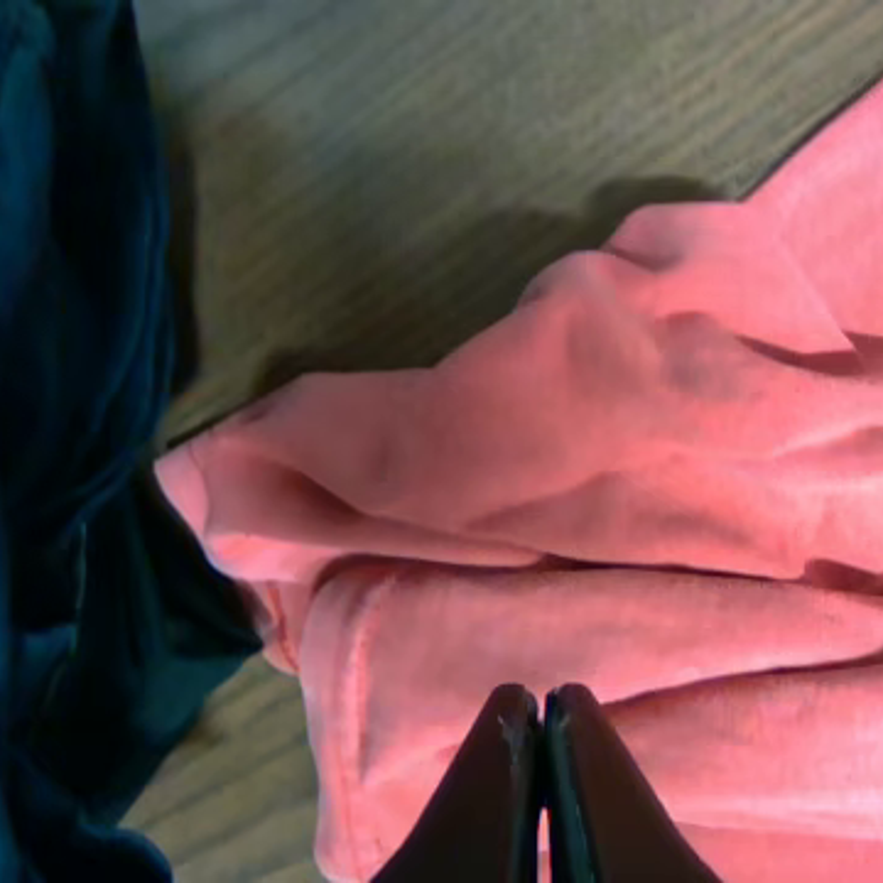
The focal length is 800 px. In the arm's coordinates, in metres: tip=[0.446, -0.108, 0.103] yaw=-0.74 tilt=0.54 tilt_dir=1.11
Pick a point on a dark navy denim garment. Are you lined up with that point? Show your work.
Dark navy denim garment: at (1, 634)
Where the gripper would land: (595, 623)
Gap right in the picture ≈ -0.103 m
Gap up in the picture ≈ 0.001 m
Picture right, in the arm's axes = (cos(yaw), sin(yaw)) = (cos(-0.74), sin(-0.74)) = (0.738, -0.674)
Picture up, in the arm's axes = (-sin(yaw), cos(yaw)) = (0.674, 0.738)
Move = gap right * picture right + gap up * picture up = -0.103 * (0.738, -0.674) + 0.001 * (0.674, 0.738) = (-0.075, 0.070) m
Target = tip + move = (0.446, -0.108) + (-0.075, 0.070) = (0.371, -0.038) m
Distance to move = sqrt((-0.075)^2 + 0.070^2) = 0.103 m
Lined up (within 0.02 m)? 0.103 >= 0.02, so no
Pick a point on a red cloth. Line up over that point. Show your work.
Red cloth: at (857, 479)
Where the gripper would land: (595, 623)
Gap right in the picture ≈ 0.056 m
Gap up in the picture ≈ 0.032 m
Picture right, in the arm's axes = (cos(yaw), sin(yaw)) = (cos(-0.74), sin(-0.74)) = (0.738, -0.674)
Picture up, in the arm's axes = (-sin(yaw), cos(yaw)) = (0.674, 0.738)
Move = gap right * picture right + gap up * picture up = 0.056 * (0.738, -0.674) + 0.032 * (0.674, 0.738) = (0.063, -0.014) m
Target = tip + move = (0.446, -0.108) + (0.063, -0.014) = (0.509, -0.122) m
Distance to move = sqrt(0.063^2 + (-0.014)^2) = 0.065 m
Already lined up (within 0.02 m)? 0.065 >= 0.02, so no
